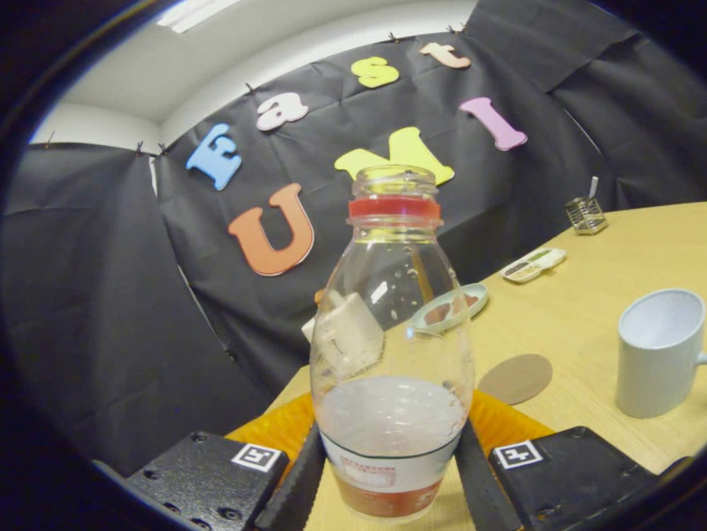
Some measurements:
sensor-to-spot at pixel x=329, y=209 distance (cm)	89
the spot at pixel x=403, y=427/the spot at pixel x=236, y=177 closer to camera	spot at pixel x=403, y=427
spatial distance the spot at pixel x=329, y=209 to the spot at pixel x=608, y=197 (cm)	112
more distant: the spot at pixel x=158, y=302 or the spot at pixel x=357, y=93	spot at pixel x=357, y=93
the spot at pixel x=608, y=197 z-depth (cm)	69
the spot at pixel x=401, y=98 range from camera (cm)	87
